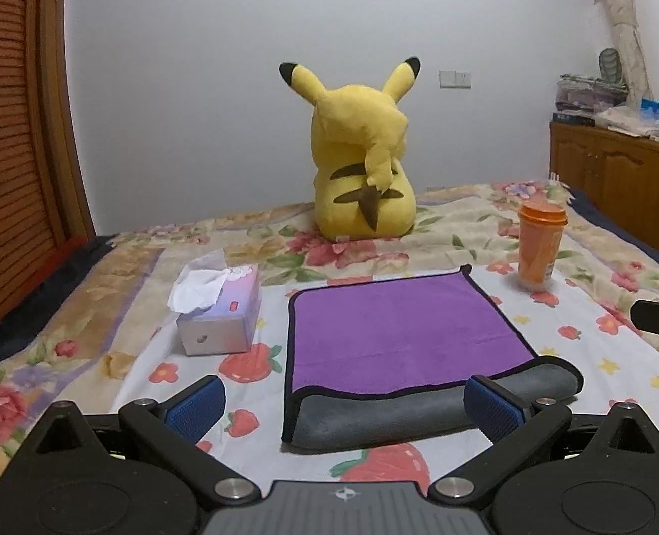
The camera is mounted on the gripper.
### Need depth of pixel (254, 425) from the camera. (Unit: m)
About 0.35 metres from the camera.

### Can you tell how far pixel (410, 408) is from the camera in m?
The camera is 0.33 metres from pixel (410, 408).

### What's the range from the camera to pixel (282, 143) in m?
Estimated at 1.74 metres.

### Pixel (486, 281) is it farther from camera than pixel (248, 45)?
No.

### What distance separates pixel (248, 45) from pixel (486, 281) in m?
About 1.57 metres apart.

